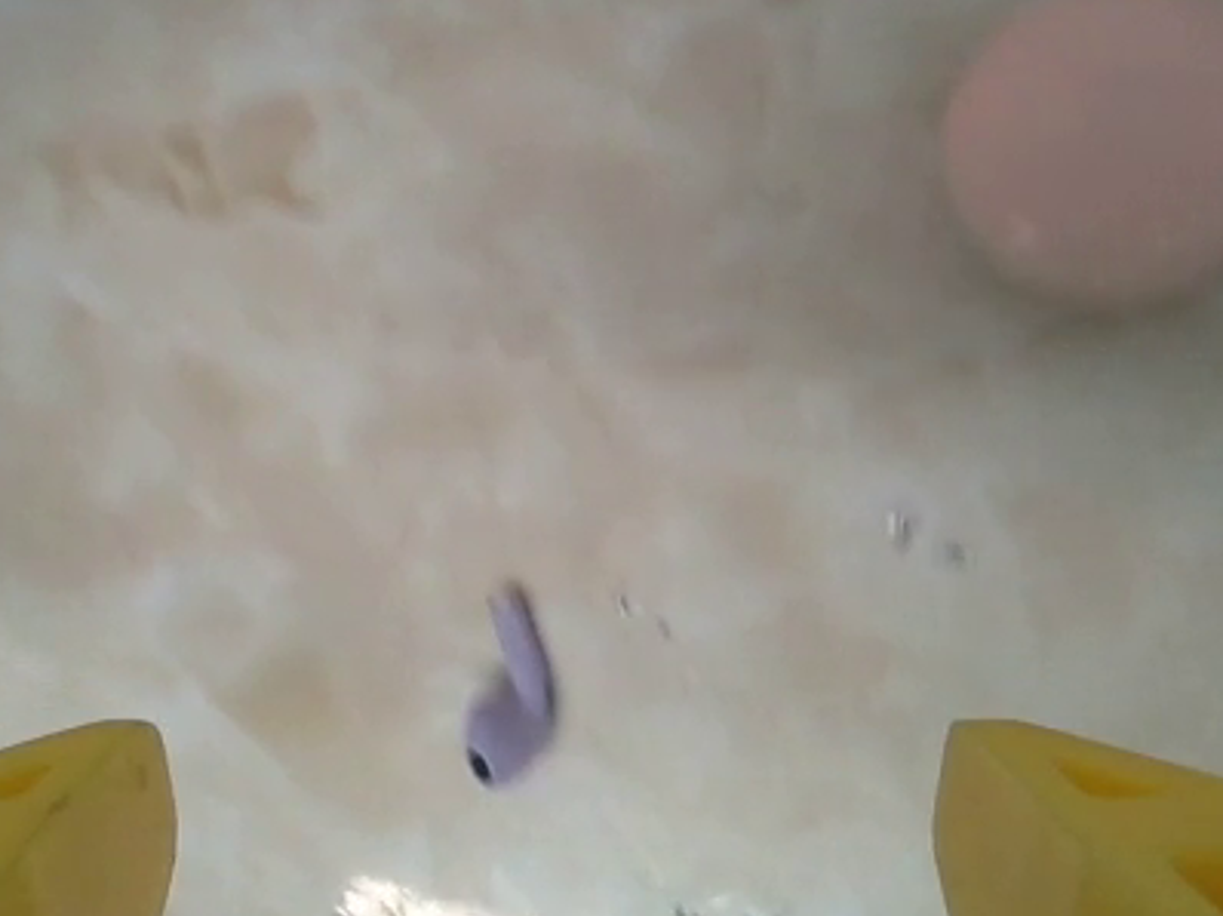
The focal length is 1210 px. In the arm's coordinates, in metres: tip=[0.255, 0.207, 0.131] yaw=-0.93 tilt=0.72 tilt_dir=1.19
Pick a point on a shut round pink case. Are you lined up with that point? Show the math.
Shut round pink case: at (1116, 139)
Going straight down, the gripper lands at: (852, 632)
Gap right in the image ≈ 0.046 m
Gap up in the image ≈ 0.075 m
Image right, in the arm's axes = (cos(yaw), sin(yaw)) = (cos(-0.93), sin(-0.93)) = (0.598, -0.802)
Image up, in the arm's axes = (-sin(yaw), cos(yaw)) = (0.802, 0.598)
Move = gap right · image right + gap up · image up = 0.046 · (0.598, -0.802) + 0.075 · (0.802, 0.598) = (0.088, 0.008) m
Target = tip + move = (0.255, 0.207) + (0.088, 0.008) = (0.343, 0.215) m
Length of the move = √(0.088² + 0.008²) = 0.088 m
Lined up (within 0.02 m)? 0.088 ≥ 0.02, so no
